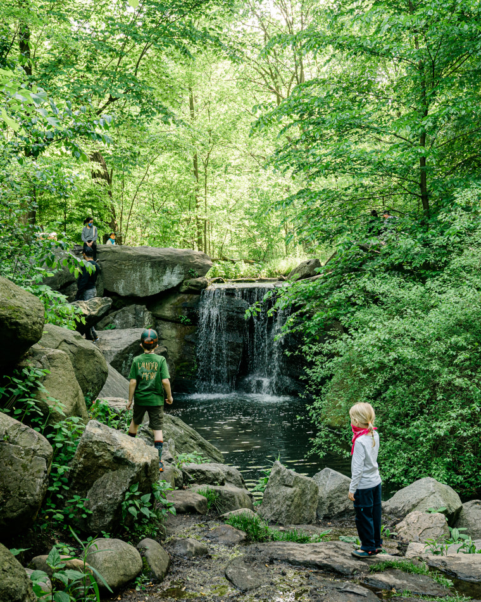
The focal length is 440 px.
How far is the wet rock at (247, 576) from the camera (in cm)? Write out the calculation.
Endpoints: (232, 559), (260, 586)
Physical size: about 29.7 cm
Size in pixels = sqrt((260 - 232)^2 + (586 - 559)^2) = 39 px
Distance = focal length * physical size / size in pixels = 440 * 29.7 / 39 = 335.1 cm
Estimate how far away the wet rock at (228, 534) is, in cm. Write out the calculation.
Endpoints: (207, 532), (245, 539)
Physical size: about 37.7 cm
Size in pixels = sqrt((245 - 207)^2 + (539 - 532)^2) = 39 px
Distance = focal length * physical size / size in pixels = 440 * 37.7 / 39 = 425.3 cm
